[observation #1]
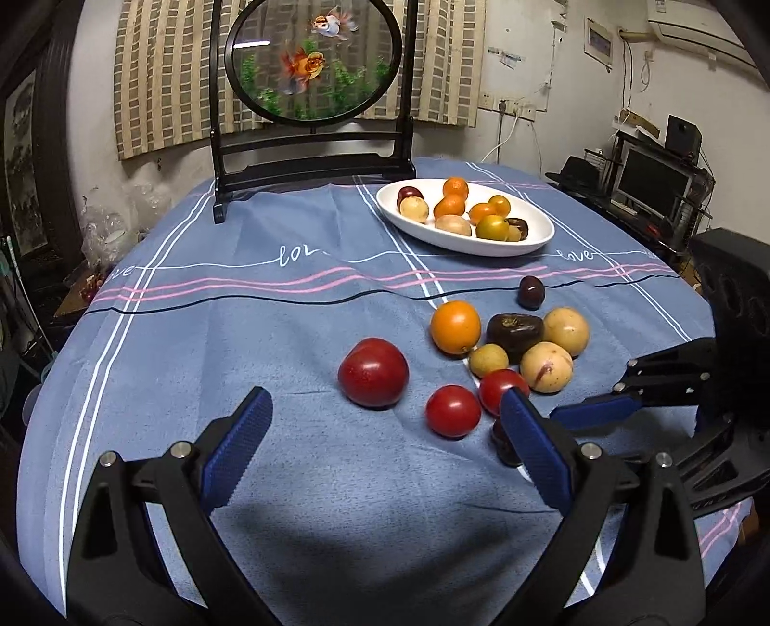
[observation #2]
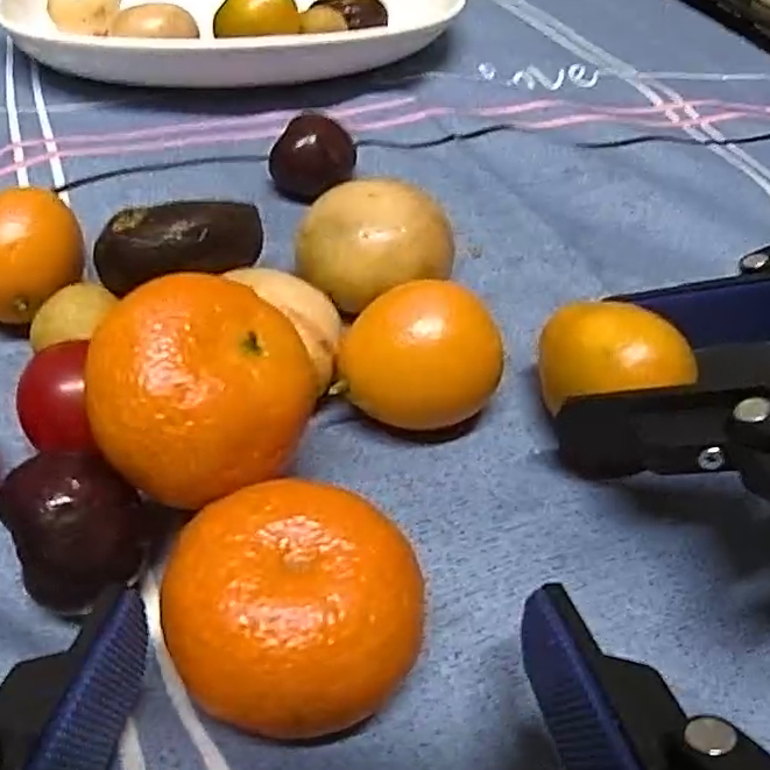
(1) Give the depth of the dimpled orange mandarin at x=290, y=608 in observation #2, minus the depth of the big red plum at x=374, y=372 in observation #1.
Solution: -55 mm
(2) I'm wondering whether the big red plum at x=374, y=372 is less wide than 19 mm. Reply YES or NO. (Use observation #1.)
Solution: NO
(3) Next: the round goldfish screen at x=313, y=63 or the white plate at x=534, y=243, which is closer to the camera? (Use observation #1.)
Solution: the white plate
